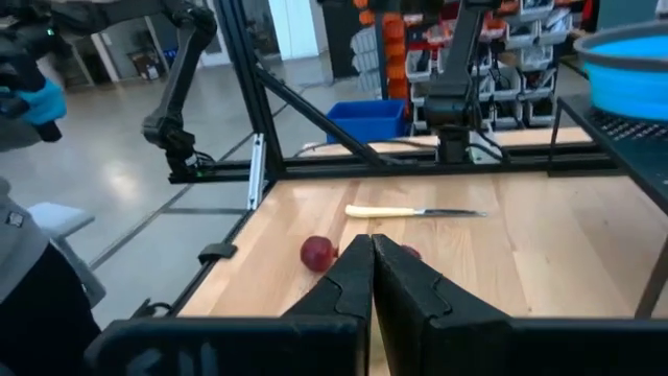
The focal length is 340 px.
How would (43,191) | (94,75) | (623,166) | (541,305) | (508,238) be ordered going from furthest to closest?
(94,75) → (43,191) → (508,238) → (541,305) → (623,166)

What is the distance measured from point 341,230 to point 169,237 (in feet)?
6.348

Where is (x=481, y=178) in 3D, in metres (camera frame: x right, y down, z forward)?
(0.261, -0.020, 0.597)

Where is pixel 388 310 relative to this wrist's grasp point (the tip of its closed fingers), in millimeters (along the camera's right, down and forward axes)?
(2, 11, -28)

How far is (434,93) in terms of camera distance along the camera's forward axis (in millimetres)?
575

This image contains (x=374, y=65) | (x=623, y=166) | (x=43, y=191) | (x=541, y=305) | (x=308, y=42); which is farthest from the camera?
(x=308, y=42)

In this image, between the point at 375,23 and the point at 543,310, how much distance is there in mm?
2424

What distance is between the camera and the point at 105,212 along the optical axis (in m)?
2.587

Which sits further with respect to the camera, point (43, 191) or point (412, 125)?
point (43, 191)

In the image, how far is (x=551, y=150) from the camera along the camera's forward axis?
1.764 feet

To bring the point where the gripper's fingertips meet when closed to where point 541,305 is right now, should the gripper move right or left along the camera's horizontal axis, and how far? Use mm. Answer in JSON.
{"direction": "right", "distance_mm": 212}

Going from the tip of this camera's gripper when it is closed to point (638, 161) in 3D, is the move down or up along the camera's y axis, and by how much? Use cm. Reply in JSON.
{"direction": "up", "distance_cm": 4.5}

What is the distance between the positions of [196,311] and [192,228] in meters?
1.902

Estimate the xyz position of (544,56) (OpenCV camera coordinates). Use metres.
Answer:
(1.148, -0.727, 1.826)

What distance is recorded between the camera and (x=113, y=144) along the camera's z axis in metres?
4.064

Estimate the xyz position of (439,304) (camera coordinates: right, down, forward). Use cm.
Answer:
(1.9, 2.1, 6.1)

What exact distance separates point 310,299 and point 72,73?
23.239 feet

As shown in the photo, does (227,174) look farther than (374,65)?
No

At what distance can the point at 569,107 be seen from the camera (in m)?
0.462

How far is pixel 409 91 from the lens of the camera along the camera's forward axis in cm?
228.0

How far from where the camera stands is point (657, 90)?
34.2cm

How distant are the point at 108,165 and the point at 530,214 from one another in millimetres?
4030

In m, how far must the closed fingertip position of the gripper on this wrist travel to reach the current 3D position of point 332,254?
0.356

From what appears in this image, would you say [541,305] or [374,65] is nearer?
[541,305]

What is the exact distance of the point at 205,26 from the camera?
67.5 centimetres

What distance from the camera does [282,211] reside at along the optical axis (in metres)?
0.614

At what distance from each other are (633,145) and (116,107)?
645.3 cm
